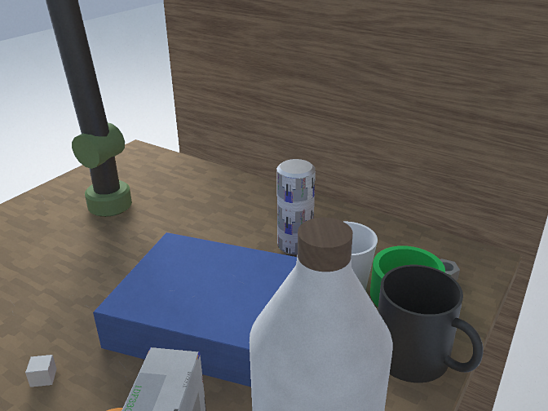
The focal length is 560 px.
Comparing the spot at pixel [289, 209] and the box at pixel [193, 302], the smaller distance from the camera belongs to the box at pixel [193, 302].
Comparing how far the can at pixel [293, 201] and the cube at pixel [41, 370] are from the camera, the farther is the can.
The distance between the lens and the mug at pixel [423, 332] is 56.8 cm.
